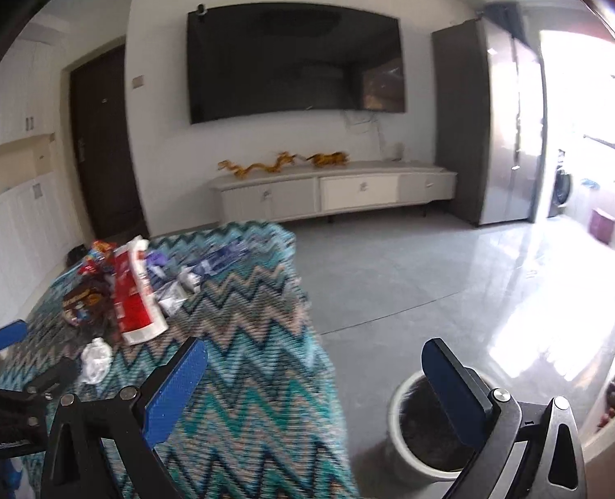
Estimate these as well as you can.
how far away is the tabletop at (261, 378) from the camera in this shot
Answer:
I'd say 22.0 centimeters.
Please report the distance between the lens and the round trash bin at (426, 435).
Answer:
39.1 centimeters, roughly.
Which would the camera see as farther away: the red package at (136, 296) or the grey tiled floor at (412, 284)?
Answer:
The grey tiled floor is the farther one.
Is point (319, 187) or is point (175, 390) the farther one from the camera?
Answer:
Point (319, 187) is the more distant one.
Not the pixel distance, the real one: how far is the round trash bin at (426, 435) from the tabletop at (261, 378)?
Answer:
Estimated: 44.4 centimeters.
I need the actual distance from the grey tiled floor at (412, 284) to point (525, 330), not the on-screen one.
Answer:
I get 59.5 centimeters.
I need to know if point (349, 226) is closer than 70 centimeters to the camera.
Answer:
no
